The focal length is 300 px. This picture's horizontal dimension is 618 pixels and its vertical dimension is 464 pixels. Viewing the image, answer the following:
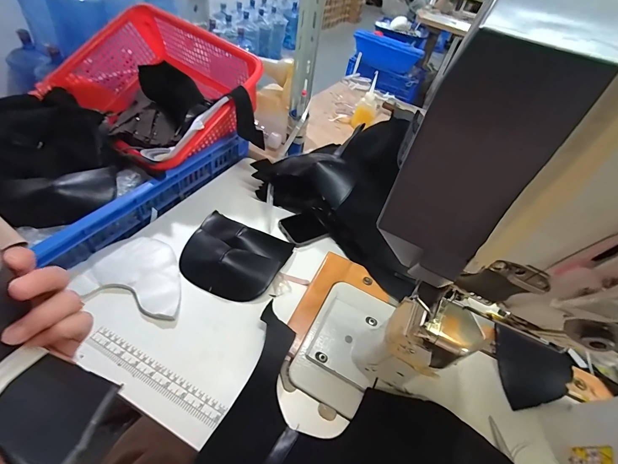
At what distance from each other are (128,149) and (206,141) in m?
0.143

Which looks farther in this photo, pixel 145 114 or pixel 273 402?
pixel 145 114

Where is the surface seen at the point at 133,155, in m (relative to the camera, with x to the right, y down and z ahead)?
(-0.330, -0.144, 0.562)

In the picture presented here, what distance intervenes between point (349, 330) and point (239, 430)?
0.192m

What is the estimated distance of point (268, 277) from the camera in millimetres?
493

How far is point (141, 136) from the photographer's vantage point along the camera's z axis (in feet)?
1.982

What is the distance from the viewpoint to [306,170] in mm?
578

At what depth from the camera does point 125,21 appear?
28.13 inches

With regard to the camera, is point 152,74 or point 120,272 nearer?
point 120,272

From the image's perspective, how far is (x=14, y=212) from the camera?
0.447 meters

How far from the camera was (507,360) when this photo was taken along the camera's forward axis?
446 mm

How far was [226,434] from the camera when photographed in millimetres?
331

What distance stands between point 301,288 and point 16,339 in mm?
360

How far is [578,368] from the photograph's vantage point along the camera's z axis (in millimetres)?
459

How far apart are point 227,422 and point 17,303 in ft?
0.773

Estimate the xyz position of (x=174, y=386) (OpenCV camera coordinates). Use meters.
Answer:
(-0.169, 0.193, 0.375)

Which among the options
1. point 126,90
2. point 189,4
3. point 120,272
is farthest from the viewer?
point 189,4

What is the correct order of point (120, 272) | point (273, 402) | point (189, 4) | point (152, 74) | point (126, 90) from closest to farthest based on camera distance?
point (273, 402)
point (120, 272)
point (152, 74)
point (126, 90)
point (189, 4)

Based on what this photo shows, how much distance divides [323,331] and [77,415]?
11.34 inches

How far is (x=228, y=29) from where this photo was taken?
7.823 feet

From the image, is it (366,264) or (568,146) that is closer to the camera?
(568,146)

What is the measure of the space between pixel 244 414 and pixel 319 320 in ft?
0.536

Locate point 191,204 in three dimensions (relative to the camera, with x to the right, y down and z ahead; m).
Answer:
(-0.239, -0.055, 0.610)
